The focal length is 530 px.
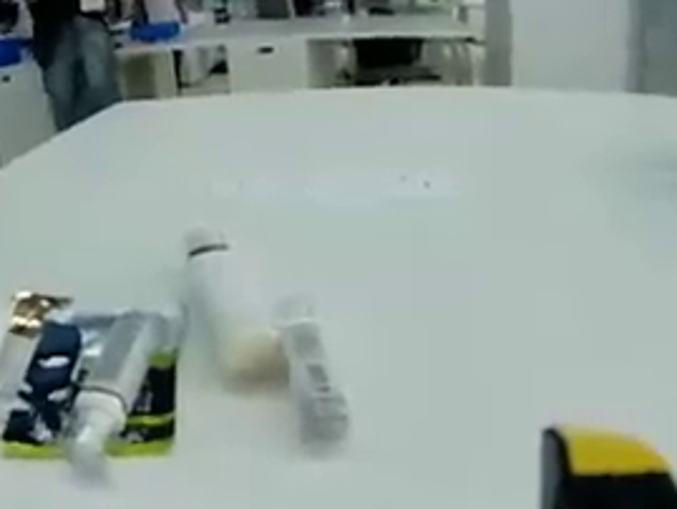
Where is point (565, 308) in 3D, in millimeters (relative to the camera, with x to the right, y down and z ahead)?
(181, 45, 392)

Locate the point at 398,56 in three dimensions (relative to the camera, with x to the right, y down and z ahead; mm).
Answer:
(401, -1204, 3092)

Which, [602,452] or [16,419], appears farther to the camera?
[16,419]

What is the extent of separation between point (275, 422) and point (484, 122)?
27.49 inches

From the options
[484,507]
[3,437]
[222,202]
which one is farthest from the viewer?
[222,202]

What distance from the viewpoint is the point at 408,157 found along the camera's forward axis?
0.711m

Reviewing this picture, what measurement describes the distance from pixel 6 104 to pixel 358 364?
3.030m

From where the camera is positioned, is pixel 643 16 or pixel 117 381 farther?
pixel 643 16

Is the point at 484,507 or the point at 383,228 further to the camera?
the point at 383,228

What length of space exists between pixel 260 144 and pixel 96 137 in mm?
358

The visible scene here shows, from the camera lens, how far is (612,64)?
243.9cm

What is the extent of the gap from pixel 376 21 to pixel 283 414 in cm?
295.8

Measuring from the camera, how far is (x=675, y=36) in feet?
8.014

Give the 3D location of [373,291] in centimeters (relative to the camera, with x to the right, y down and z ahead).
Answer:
(2.9, 3.0, 43.1)

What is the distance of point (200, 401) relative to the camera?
12.61 inches

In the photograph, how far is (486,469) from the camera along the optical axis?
0.877 feet

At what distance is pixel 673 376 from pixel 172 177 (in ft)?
2.068

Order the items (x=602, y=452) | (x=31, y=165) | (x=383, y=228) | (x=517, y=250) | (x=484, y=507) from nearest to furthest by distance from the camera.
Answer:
(x=602, y=452) → (x=484, y=507) → (x=517, y=250) → (x=383, y=228) → (x=31, y=165)

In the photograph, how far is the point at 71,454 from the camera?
25.8cm

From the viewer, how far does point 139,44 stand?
255.3 centimetres

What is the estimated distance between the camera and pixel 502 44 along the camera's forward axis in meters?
2.572

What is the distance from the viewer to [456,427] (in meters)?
0.298

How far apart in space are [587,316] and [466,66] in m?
3.071
